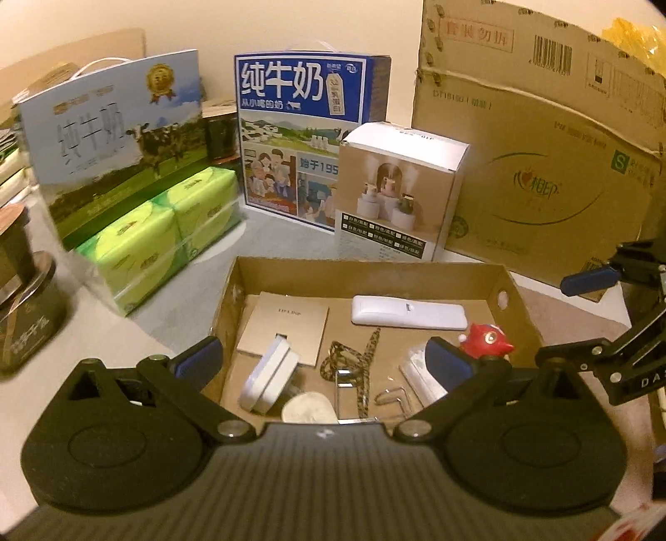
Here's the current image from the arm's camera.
Prompt: Distance of the spot at (x=498, y=80) from the lens? [inches]
Response: 11.6

Prompt: Need depth of the spot at (x=179, y=218) from the camera. [inches]
Response: 14.9

Prompt: Camera-to-spot at (x=421, y=344) range? [inches]
Response: 12.0

Prompt: For this image, determine the depth of the spot at (x=434, y=241). [inches]
Response: 12.9

Prompt: Can you tell if the spot at (x=329, y=231) is more than 9.9 inches away from the camera? Answer yes or no.
Response: yes

Prompt: The spot at (x=530, y=100) — depth? [inches]
Response: 11.3

